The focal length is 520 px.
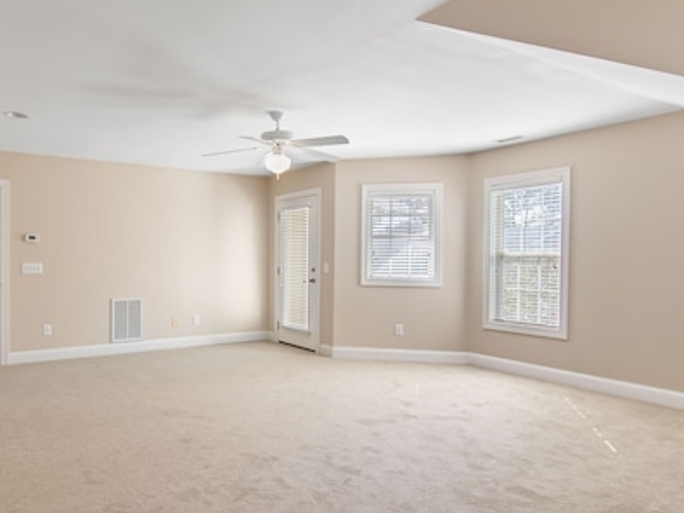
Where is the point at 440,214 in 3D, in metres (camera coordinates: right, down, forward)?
(1.16, -0.51, 6.69)

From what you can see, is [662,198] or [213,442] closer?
[213,442]

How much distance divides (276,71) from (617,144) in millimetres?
3495

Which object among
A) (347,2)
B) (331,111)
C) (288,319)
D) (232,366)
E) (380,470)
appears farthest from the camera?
(288,319)

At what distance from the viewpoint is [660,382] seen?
200 inches

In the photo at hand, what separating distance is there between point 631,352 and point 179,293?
5256mm

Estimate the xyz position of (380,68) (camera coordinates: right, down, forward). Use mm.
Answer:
(230, -1246, 3587)

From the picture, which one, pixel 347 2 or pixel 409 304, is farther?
pixel 409 304

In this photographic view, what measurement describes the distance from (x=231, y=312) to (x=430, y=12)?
5715mm

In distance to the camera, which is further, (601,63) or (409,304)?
(409,304)

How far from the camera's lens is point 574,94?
4338mm

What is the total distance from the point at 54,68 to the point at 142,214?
363 centimetres

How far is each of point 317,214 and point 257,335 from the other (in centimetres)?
223

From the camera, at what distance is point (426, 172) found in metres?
6.73

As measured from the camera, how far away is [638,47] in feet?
10.5

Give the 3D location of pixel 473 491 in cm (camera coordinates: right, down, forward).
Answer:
(70, 129, 299)

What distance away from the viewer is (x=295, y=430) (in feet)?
12.6

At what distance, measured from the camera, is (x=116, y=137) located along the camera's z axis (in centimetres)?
519

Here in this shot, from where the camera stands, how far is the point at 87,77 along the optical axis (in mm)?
3463

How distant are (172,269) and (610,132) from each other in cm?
530

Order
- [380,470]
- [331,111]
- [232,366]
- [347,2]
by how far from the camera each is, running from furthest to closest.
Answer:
[232,366] → [331,111] → [380,470] → [347,2]

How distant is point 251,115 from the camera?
4567 millimetres

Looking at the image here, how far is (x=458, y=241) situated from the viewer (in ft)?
22.0
